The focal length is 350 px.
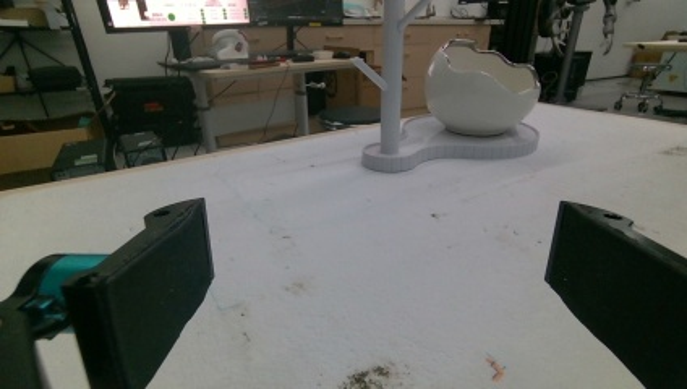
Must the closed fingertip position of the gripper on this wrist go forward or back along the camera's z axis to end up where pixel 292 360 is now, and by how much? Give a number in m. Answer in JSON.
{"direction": "forward", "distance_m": 0.038}

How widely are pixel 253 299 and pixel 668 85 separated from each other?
16.747 ft

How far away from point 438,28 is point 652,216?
121.99 inches

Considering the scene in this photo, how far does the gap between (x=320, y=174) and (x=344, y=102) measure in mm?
2180

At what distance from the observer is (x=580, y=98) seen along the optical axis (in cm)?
366.1

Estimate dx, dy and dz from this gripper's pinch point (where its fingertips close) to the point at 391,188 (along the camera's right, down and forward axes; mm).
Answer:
(33, -11, 203)

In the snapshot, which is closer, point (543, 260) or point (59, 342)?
point (59, 342)

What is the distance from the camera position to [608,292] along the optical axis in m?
0.07

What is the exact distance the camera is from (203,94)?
164.9cm

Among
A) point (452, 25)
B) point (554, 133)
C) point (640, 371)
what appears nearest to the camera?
point (640, 371)

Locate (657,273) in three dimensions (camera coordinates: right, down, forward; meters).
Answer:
(0.058, 0.015, 0.064)

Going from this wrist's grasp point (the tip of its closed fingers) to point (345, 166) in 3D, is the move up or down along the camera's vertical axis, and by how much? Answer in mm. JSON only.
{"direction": "up", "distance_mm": 35}

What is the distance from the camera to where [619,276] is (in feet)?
0.24

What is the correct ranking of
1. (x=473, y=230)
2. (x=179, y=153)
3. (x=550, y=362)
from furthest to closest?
(x=179, y=153), (x=473, y=230), (x=550, y=362)

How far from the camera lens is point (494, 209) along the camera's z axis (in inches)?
10.91

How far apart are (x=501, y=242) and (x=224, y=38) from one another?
176.1cm

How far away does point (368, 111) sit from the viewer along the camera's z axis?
1490 mm

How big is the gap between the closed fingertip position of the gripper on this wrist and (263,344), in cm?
9.0

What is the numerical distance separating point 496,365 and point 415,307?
0.04 metres

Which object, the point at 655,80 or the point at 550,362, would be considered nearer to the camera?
the point at 550,362

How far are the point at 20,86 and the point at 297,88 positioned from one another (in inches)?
69.82

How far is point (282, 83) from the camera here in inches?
79.04

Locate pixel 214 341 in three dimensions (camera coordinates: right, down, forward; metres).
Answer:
(-0.058, 0.068, 0.159)

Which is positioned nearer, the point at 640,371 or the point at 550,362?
the point at 640,371

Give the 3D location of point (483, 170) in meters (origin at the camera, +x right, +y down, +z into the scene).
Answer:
(0.142, -0.022, 0.352)

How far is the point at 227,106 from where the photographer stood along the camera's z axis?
1.91 metres

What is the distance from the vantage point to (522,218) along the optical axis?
0.866 feet
